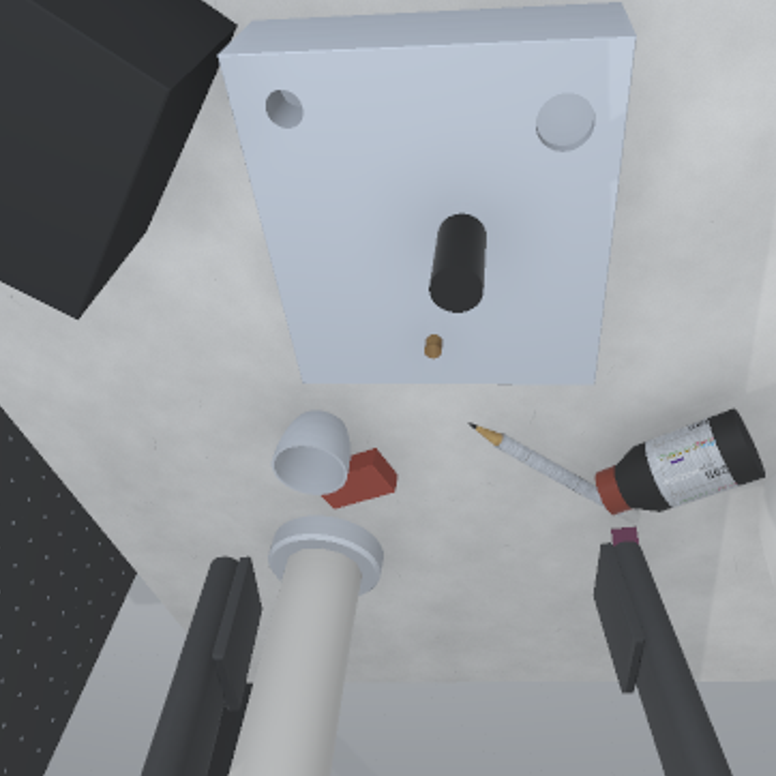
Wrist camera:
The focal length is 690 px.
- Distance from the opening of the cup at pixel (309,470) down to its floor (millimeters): 35
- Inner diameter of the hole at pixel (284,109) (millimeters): 15
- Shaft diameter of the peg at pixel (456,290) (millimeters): 22
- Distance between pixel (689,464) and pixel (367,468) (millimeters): 202
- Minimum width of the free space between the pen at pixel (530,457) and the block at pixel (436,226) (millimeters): 70
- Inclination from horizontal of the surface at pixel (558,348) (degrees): 0
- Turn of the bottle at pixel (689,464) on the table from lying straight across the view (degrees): 39
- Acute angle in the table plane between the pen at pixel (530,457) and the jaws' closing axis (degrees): 35
